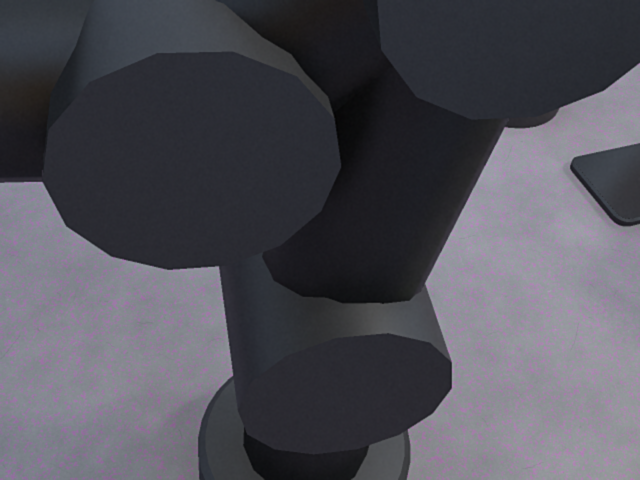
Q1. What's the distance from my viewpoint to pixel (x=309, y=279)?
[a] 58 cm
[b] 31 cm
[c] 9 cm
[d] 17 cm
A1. b

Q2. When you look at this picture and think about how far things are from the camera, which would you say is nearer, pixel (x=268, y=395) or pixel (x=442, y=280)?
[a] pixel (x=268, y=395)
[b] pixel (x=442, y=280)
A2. a

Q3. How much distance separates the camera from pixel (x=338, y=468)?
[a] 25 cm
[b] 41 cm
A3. b

